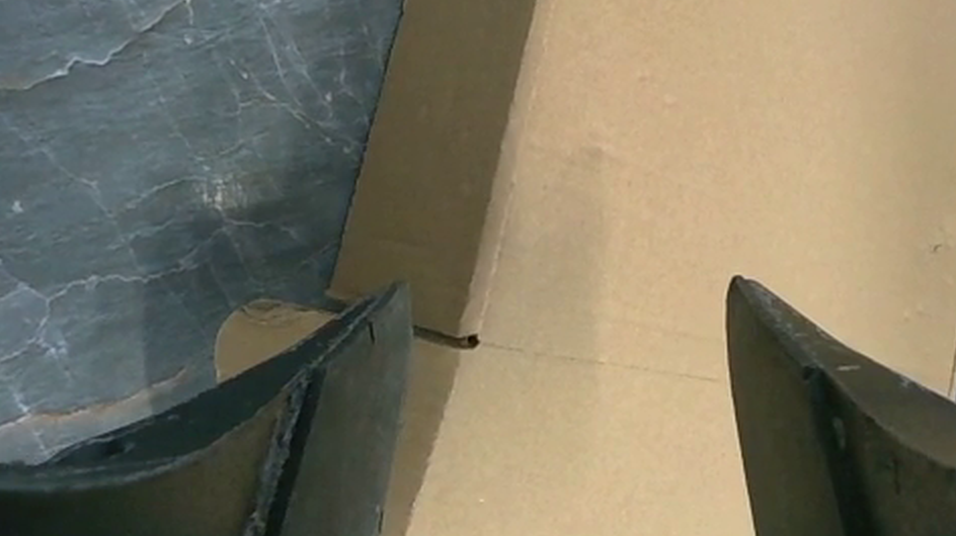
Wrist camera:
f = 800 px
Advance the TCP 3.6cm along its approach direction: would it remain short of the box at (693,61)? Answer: yes
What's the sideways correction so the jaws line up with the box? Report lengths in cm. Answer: Approximately 3.4cm right.
